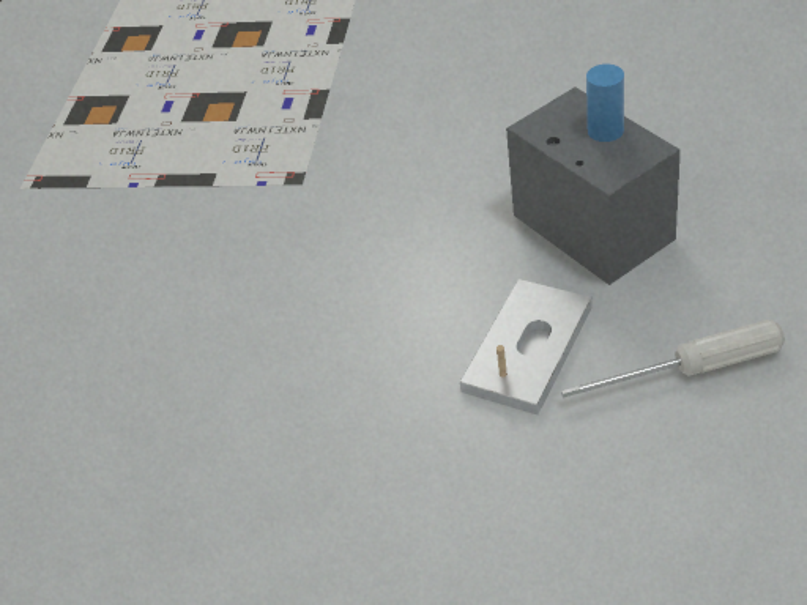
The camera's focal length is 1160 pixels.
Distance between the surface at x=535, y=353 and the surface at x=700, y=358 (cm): 9
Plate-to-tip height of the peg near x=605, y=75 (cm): 4
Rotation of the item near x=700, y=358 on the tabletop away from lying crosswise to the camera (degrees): 14
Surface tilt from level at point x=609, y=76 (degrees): 1
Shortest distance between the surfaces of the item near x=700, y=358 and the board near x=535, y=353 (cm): 1
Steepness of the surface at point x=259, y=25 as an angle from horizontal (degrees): 0
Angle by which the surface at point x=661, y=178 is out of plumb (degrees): 0
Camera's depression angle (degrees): 46
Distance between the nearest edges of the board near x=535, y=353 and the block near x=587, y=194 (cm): 2
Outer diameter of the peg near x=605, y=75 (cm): 2
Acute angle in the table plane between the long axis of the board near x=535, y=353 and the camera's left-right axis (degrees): 64
